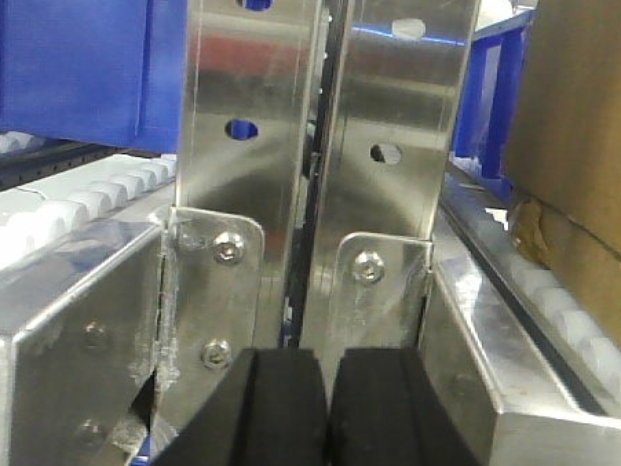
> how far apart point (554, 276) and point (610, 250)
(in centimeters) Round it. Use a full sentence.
The distance separating point (554, 276) and point (610, 250) is roughly 8 centimeters.
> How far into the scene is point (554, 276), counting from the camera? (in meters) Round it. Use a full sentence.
Point (554, 276) appears at a camera distance of 0.41 meters.
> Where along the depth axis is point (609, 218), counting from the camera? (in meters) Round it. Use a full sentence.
From the lens, point (609, 218) is about 0.33 meters away.
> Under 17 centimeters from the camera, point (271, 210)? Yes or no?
No.
